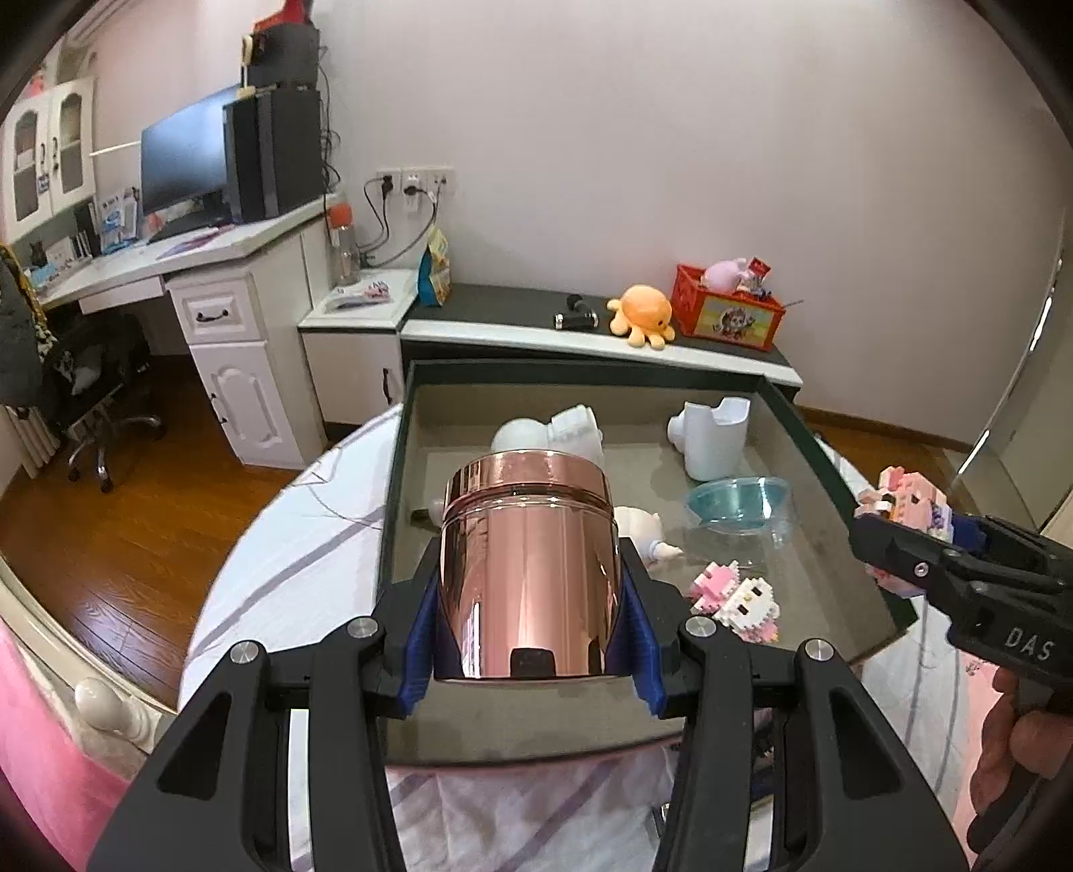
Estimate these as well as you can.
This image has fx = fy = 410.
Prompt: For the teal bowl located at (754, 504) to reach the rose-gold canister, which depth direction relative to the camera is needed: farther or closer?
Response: closer

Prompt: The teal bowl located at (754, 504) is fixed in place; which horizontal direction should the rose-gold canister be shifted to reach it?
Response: right

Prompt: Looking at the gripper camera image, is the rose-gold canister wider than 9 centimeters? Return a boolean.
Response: false

